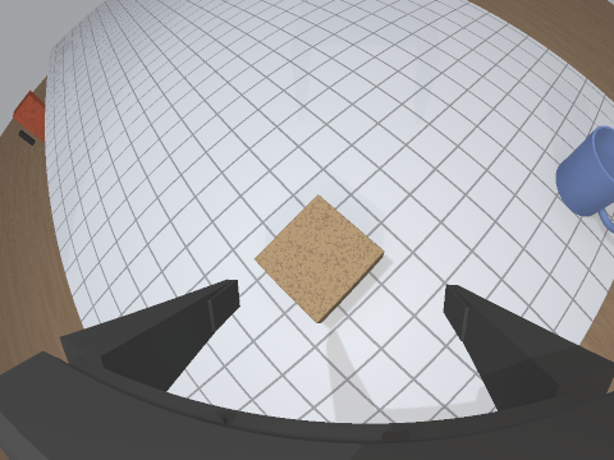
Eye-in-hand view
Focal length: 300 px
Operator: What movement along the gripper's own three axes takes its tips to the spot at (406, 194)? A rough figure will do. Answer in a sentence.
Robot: Go 2 inches right, 2 inches up and 6 inches forward.
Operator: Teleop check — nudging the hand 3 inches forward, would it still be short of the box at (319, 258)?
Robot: Yes.
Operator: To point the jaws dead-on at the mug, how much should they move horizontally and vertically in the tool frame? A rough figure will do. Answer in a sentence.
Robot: Move 10 inches right and 2 inches up.
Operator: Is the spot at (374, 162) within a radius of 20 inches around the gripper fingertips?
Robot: Yes.
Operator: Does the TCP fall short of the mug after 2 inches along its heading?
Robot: Yes.
